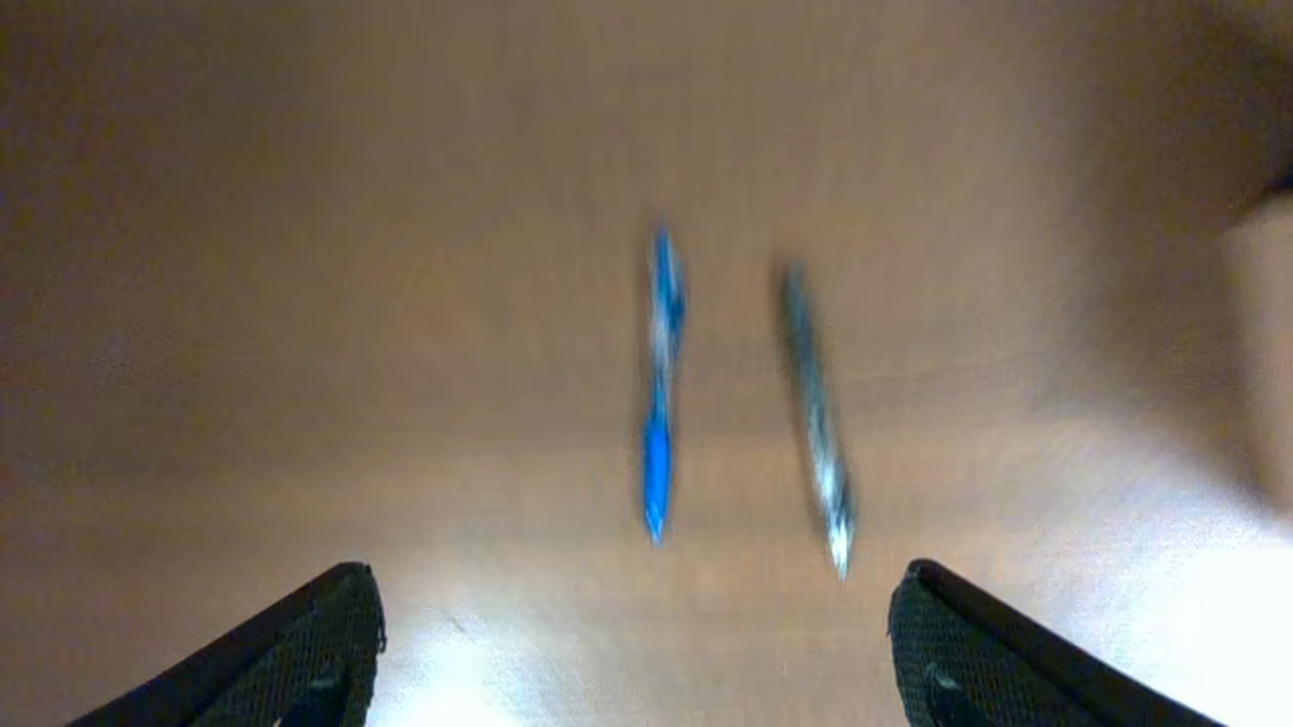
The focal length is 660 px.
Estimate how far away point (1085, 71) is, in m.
0.280
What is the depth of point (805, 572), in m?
0.313
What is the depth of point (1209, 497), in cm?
28.0
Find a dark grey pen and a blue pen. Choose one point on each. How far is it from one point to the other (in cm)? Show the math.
Dark grey pen: at (833, 485), depth: about 30.8 cm
Blue pen: at (667, 275), depth: about 31.7 cm
Difference across the image: about 12.6 cm
Depth difference = 31.7 - 30.8 = 0.9 cm
Distance = sqrt(difference across the image^2 + depth difference^2) = sqrt(12.6^2 + 0.9^2) = 12.6 cm
